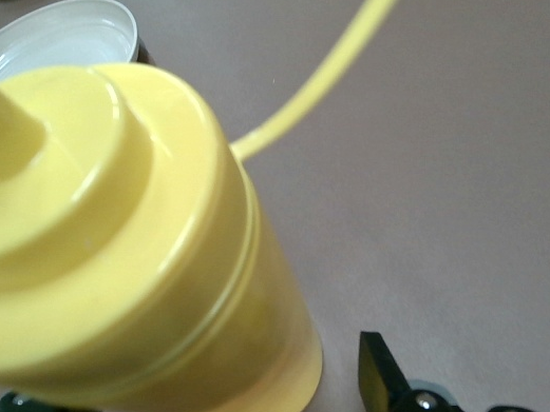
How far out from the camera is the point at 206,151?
0.073 metres

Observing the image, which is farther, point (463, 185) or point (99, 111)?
point (463, 185)

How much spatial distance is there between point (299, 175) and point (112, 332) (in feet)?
0.656

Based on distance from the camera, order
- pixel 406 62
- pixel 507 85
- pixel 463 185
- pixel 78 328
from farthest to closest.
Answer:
pixel 406 62, pixel 507 85, pixel 463 185, pixel 78 328

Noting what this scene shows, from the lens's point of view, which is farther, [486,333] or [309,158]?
[309,158]

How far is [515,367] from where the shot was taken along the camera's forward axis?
18.0 cm

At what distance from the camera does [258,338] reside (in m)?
0.102

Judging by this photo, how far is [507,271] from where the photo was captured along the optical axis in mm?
199

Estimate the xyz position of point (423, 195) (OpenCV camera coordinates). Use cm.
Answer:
(8.3, -0.6, 22.9)

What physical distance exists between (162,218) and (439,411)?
8.4cm

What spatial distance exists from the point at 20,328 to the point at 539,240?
0.220 m

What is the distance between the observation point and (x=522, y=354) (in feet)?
0.596

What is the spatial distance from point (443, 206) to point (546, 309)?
67mm

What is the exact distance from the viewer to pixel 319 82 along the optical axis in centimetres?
28.9

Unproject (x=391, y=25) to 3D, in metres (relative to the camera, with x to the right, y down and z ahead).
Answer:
(0.087, -0.135, 0.301)

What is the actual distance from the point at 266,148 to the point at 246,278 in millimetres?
194

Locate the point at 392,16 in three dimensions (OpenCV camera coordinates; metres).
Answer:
(0.089, -0.145, 0.305)

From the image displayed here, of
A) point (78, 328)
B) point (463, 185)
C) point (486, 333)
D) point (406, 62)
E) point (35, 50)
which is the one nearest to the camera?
point (78, 328)

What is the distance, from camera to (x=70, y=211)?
0.061 meters

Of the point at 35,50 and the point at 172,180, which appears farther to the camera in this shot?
the point at 35,50

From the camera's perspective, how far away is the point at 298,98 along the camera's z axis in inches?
11.28

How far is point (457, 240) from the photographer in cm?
21.2

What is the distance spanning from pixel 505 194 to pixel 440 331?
0.272 feet
